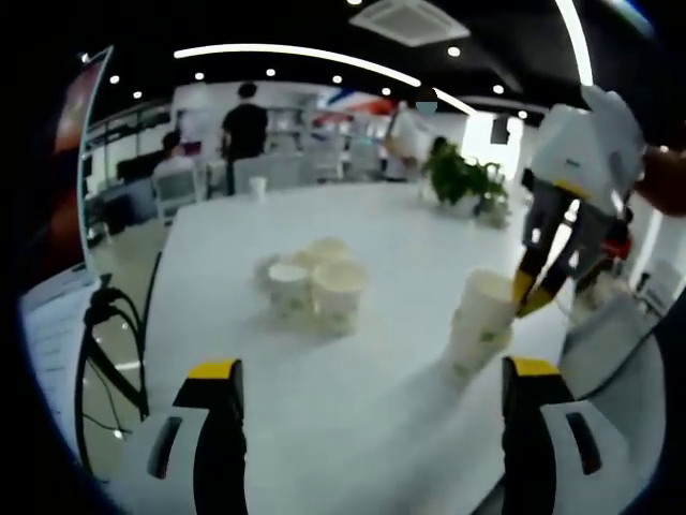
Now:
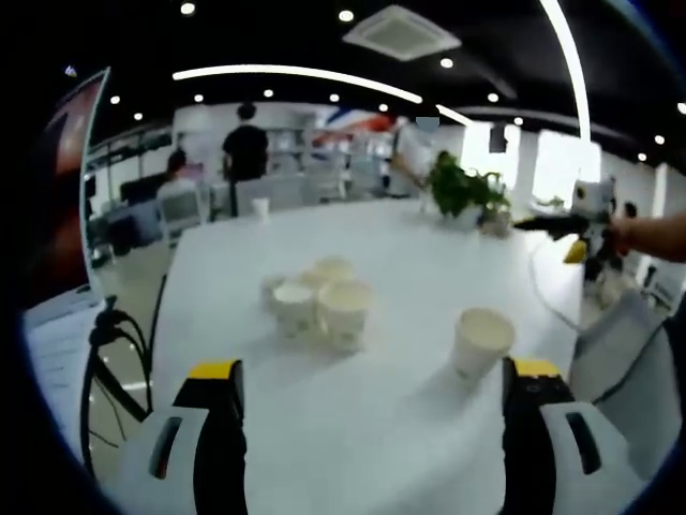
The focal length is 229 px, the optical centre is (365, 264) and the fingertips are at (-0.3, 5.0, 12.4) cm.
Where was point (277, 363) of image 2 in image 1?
[269, 342]
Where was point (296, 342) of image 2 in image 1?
[289, 322]
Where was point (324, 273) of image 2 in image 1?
[319, 253]
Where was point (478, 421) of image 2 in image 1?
[472, 417]
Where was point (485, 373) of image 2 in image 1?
[481, 369]
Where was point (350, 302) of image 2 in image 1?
[345, 283]
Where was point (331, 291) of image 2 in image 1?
[326, 271]
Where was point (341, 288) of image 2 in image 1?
[336, 268]
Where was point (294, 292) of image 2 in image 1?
[288, 271]
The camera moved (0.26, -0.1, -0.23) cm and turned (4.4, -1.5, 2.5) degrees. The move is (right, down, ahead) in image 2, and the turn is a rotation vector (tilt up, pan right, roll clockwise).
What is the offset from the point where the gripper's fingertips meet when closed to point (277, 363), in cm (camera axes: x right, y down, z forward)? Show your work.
Same point in image 1: (269, 342)
Lens distortion: too large to triangulate
Depth by eye ≈ 27.0 cm
Right of the camera ≈ -11.9 cm
Down from the camera ≈ 13.2 cm
From the fingertips = (right, down, depth) - fingertips = (-11.9, 13.2, 27.0) - (-0.3, 5.0, 12.4) = (-11.6, 8.2, 14.6) cm
If I closed now, would that point be between the fingertips? no
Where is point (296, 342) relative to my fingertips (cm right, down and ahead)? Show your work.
Same point in image 1: (289, 322)
Lens distortion: small
Without the rotation = (289, 322) rotated by (-4.4, 1.5, -2.5) degrees = (297, 344)
Parallax in y = 344 - 342 = 2 px, too small to triangulate
Depth by eye ≈ 29.4 cm
Right of the camera ≈ -9.6 cm
Down from the camera ≈ 10.9 cm
From the fingertips = (right, down, depth) - fingertips = (-9.6, 10.9, 29.4) - (-0.3, 5.0, 12.4) = (-9.3, 5.9, 17.0) cm
If I closed now, would that point be between the fingertips? no
